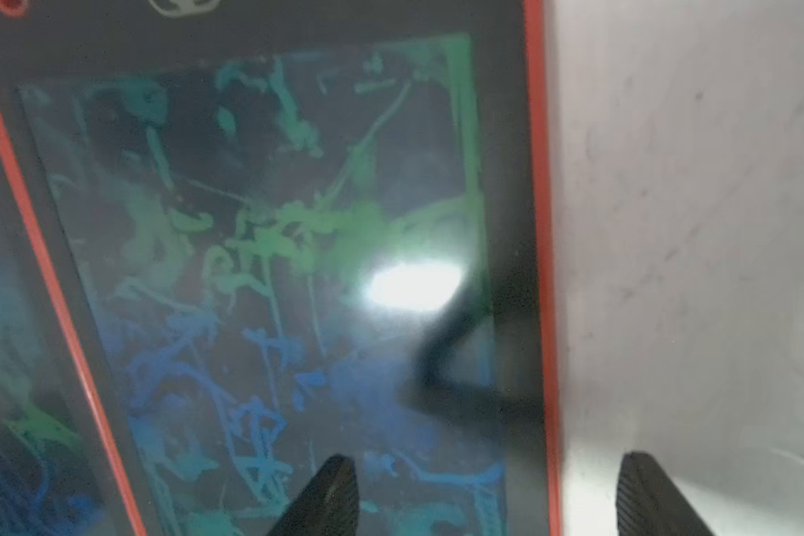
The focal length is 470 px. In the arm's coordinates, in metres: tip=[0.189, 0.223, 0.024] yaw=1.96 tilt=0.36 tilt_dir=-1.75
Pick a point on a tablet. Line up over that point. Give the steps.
Tablet: at (253, 51)
Where the gripper would land: (464, 428)
Offset right in the picture ~ -0.044 m
Offset up in the picture ~ 0.075 m
Picture right, in the arm's axes = (cos(yaw), sin(yaw)) = (cos(1.96), sin(1.96)) = (-0.379, 0.925)
Picture up, in the arm's axes = (-sin(yaw), cos(yaw)) = (-0.925, -0.379)
Move = offset right * picture right + offset up * picture up = -0.044 * (-0.379, 0.925) + 0.075 * (-0.925, -0.379) = (-0.053, -0.069) m
New position = tip + move = (0.189, 0.223) + (-0.053, -0.069) = (0.136, 0.154) m
Distance to move = sqrt((-0.053)**2 + (-0.069)**2) = 0.087 m
Lined up before moving (within 0.02 m)? 0.087 >= 0.02, so no
